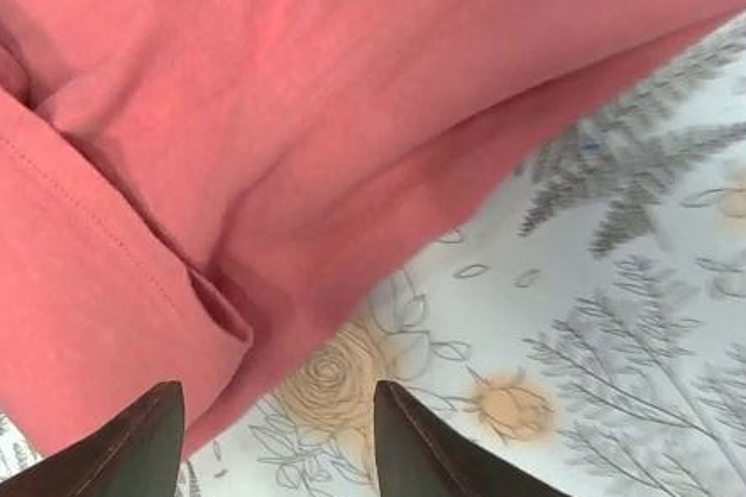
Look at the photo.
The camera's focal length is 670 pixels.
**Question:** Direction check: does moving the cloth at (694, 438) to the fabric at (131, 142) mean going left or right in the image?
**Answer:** left

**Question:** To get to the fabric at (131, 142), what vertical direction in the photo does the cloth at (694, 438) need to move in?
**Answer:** up

